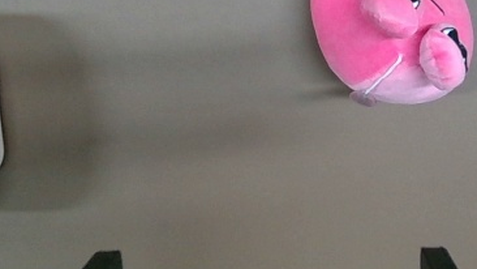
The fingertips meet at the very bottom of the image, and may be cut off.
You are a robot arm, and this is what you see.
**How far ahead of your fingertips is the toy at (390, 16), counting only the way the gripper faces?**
25.4 centimetres

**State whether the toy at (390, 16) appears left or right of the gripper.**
right

